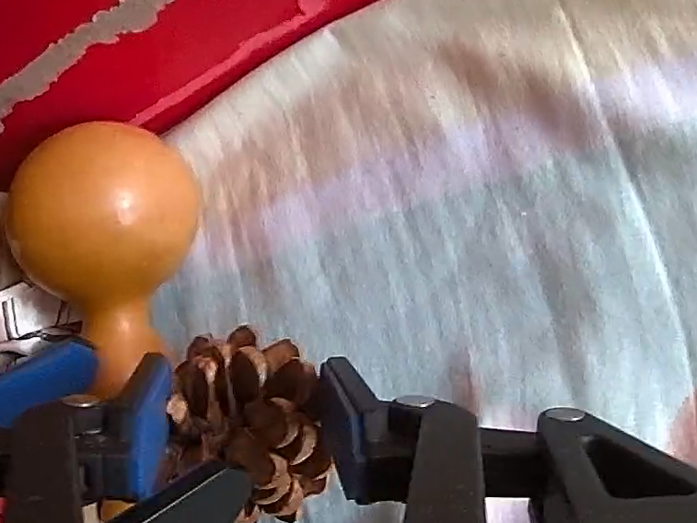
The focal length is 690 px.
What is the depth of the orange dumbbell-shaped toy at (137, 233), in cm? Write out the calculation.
True size ≈ 5.2 cm
Edges: (45, 288), (199, 197)
Size in the image = sqrt((199 - 45)^2 + (288 - 197)^2) = 179 px
Depth = focal length * true size / size in the image = 690 * 5.2 / 179 = 20.0 cm
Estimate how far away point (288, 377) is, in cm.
13.6
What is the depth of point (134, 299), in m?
0.198
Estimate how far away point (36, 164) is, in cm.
19.3
